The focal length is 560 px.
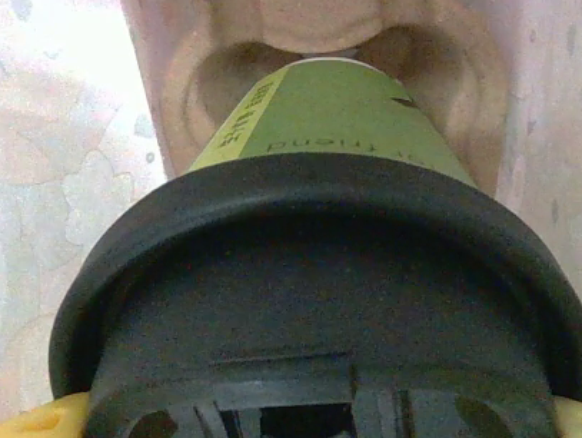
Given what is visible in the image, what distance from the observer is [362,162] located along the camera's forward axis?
7.3 cm

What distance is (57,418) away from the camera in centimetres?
8.3

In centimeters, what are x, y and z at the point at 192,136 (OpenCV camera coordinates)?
(-3.2, -2.7, 18.8)

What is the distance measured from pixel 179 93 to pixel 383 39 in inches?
2.78

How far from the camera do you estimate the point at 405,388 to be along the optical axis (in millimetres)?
61

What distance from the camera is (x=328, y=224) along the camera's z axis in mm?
74

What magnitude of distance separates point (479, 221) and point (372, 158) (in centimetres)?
1.6

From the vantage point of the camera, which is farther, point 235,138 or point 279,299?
point 235,138

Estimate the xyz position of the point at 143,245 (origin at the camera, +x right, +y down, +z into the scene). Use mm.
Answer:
(-19, 3, 74)

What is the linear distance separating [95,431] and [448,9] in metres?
0.143

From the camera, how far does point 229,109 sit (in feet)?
0.638

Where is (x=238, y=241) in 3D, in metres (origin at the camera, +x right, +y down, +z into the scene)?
(-0.007, 0.003, 0.076)

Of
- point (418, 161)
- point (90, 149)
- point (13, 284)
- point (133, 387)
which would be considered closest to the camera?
point (133, 387)

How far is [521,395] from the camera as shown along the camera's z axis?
6.3 centimetres

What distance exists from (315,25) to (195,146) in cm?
5.7

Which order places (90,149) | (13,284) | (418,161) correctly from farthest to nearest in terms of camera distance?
(90,149)
(13,284)
(418,161)

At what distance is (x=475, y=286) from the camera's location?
72 mm

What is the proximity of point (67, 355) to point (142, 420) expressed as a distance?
0.074 ft

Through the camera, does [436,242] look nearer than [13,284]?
Yes

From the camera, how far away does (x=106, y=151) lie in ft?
0.518

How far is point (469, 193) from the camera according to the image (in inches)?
2.94

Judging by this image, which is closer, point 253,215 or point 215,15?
point 253,215
